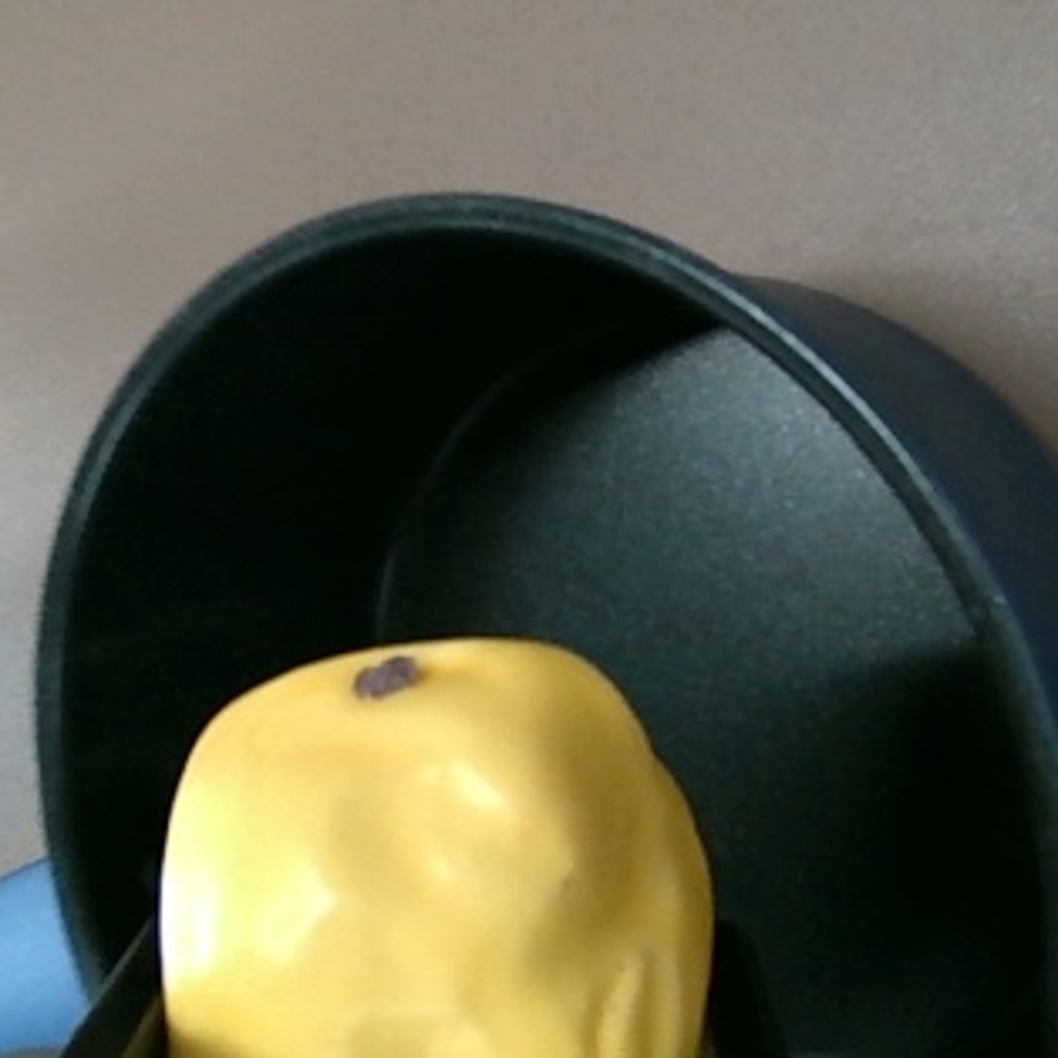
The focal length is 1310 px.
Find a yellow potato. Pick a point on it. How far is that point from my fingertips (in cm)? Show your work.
Where the fingertips would meet: at (455, 985), depth ~ 16.4 cm
Yellow potato: at (439, 884), depth ~ 11.9 cm
Ahead = object depth - fingertip depth = 11.9 - 16.4 = -4.5 cm
Right of the fingertips ~ 0.2 cm
Down from the fingertips ~ -2.6 cm
Total distance = sqrt(ahead**2 + right**2 + down**2) = sqrt((-4.5)**2 + 0.2**2 + (-2.6)**2) = 5.2 cm
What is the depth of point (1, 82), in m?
0.361
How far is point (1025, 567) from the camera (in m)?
0.163
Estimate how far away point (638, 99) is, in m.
0.249
